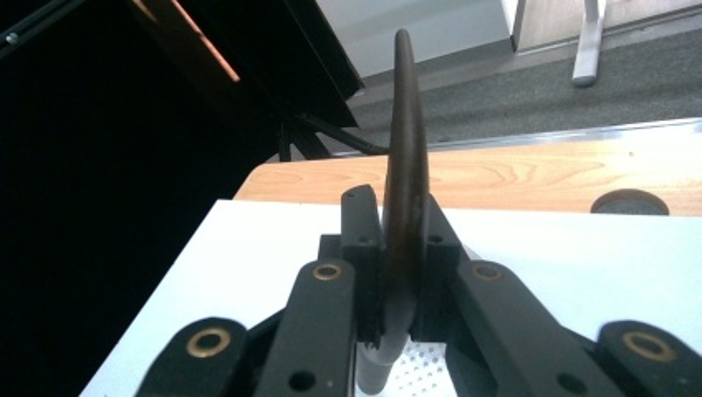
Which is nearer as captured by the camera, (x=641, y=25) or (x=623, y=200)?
(x=623, y=200)

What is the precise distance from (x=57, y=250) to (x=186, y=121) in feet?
1.820

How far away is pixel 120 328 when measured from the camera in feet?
3.543

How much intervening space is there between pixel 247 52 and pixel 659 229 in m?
1.342

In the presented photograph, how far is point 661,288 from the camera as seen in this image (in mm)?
229

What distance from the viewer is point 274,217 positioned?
0.495m

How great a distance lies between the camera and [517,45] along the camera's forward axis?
1464 millimetres

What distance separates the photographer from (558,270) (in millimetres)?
267

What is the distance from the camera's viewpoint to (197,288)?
0.477 m

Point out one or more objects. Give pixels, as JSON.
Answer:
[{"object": "utensil", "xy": [403, 164]}]

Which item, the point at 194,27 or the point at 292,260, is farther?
the point at 194,27

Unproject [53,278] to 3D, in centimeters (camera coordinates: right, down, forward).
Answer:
(-79.0, 21.5, 95.1)

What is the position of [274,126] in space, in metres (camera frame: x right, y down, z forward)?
(-0.331, -0.310, 1.562)

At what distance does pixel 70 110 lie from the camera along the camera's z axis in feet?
3.223

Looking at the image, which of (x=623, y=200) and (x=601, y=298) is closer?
(x=601, y=298)

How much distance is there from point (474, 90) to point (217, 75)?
0.998m

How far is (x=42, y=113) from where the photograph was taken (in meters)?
0.933

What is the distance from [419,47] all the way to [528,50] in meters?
0.449
